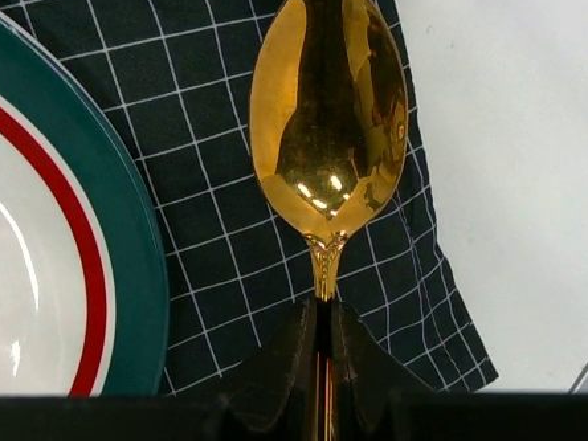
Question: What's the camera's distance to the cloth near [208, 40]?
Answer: 6.7 inches

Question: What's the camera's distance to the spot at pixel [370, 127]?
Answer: 5.0 inches

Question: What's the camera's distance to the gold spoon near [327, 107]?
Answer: 4.9 inches

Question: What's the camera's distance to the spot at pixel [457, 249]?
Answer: 9.0 inches

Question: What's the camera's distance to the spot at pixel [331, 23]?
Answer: 4.9 inches

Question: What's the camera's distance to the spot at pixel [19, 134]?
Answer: 6.0 inches

